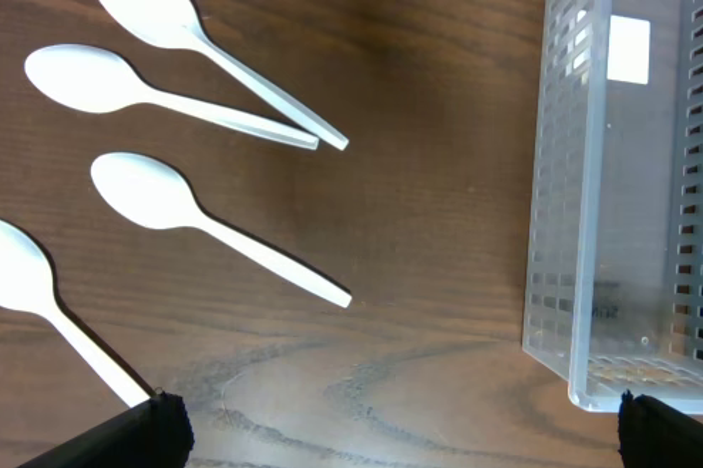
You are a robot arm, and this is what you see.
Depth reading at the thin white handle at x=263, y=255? The thin white handle at x=263, y=255 sits 0.279 m from the camera.
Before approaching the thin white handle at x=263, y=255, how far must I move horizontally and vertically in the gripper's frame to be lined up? The alignment correction needed for the thin white handle at x=263, y=255 in the end effector's frame is 0.081 m left and 0.050 m down.
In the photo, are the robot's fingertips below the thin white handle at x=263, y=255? Yes.
